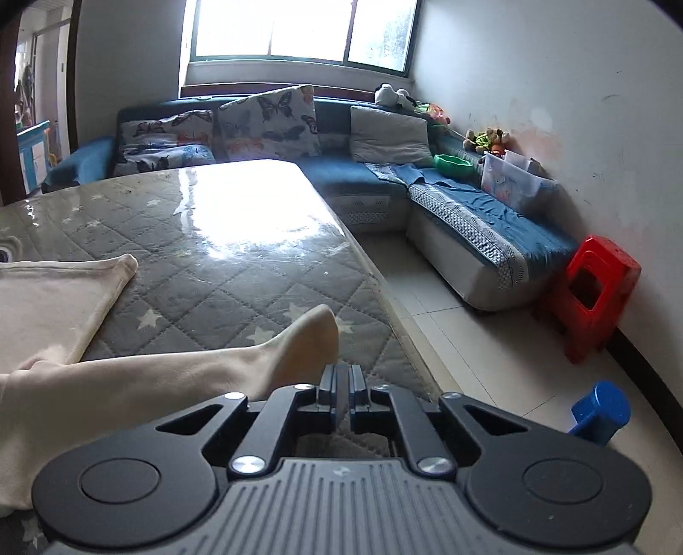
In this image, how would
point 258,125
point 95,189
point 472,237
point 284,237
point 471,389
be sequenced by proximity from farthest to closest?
point 258,125 → point 472,237 → point 471,389 → point 95,189 → point 284,237

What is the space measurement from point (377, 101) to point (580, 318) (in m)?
1.97

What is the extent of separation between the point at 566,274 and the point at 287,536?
1566 mm

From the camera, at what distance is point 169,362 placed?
0.581ft

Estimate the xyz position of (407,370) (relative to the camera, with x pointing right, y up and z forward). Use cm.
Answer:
(4.8, -5.7, 22.9)

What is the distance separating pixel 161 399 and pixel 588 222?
190.6cm

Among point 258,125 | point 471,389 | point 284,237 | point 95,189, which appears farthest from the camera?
point 258,125

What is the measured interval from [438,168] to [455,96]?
0.88m

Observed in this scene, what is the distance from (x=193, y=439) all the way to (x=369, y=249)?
1669mm

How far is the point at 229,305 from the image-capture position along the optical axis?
10.20 inches

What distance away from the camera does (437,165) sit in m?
1.83

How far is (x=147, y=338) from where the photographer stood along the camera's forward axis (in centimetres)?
21.5

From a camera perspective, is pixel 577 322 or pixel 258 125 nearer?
pixel 577 322

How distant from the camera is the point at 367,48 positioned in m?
2.27

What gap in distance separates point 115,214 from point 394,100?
220.9cm

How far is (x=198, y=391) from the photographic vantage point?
0.544ft

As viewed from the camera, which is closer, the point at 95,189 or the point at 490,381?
the point at 95,189

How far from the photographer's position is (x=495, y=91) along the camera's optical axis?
66.05 inches

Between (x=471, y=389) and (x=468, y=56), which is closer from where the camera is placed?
(x=471, y=389)

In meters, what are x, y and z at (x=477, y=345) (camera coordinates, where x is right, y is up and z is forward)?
(0.565, -0.212, 1.231)

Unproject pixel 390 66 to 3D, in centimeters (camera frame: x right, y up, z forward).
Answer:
(45.8, 222.0, 244.6)

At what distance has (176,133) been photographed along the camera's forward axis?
147.9 centimetres

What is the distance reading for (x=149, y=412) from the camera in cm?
13.7
